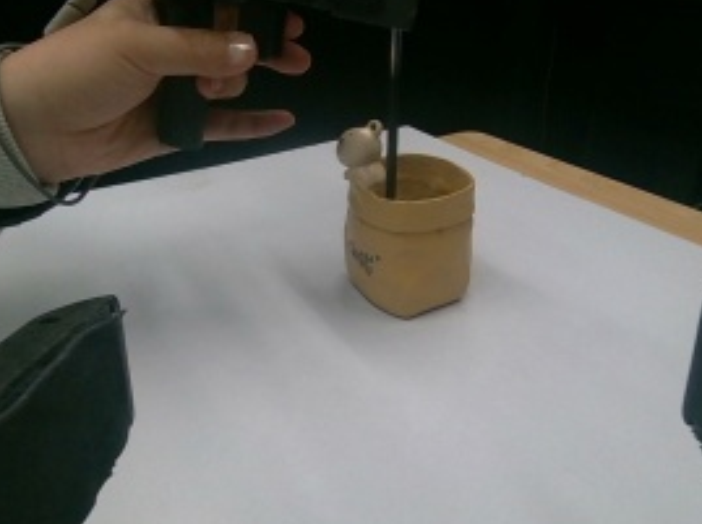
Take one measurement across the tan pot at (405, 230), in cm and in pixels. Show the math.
Actual span ≈ 7.5 cm
Edge pixels: (345, 235), (471, 235)
Span in the image = 471 - 345 = 126 px
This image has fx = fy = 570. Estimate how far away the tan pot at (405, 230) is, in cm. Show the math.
Depth = focal length · actual span / span in the image = 570 · 7.5 / 126 = 33.9 cm
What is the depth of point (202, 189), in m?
0.533
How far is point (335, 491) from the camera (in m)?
0.236
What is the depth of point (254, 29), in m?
0.277
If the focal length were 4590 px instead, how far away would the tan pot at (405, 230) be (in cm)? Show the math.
Depth = focal length · actual span / span in the image = 4590 · 7.5 / 126 = 273.2 cm
